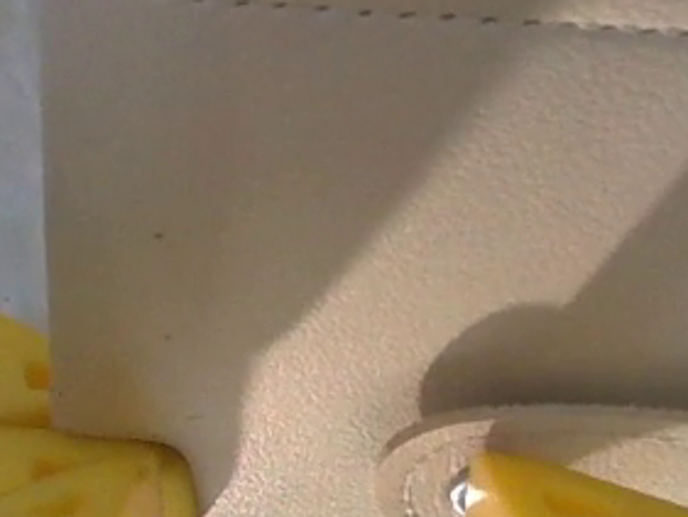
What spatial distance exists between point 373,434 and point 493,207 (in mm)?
29

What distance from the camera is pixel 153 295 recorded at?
0.090m

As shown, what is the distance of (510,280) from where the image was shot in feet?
0.281

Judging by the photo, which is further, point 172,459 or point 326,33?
point 172,459

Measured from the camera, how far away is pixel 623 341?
0.292 ft

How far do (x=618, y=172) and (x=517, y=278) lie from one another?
0.013 metres

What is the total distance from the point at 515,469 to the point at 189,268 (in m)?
0.034

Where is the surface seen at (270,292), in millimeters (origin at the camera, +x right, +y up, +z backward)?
(-7, -3, -89)

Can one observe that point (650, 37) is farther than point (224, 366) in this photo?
No

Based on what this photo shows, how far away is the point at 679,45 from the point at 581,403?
0.037 meters

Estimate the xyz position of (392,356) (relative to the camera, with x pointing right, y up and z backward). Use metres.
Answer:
(0.004, -0.009, -0.092)

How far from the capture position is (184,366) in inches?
3.73

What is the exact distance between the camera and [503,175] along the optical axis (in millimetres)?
80

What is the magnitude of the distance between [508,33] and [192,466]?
0.057m

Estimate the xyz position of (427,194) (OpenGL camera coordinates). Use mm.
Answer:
(7, 5, -81)

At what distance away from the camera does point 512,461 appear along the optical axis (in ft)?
0.295

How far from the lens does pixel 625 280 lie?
0.278 feet

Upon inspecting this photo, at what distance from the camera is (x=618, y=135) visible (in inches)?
3.02

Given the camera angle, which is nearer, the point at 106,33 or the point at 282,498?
the point at 106,33

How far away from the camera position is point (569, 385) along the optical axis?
0.303ft
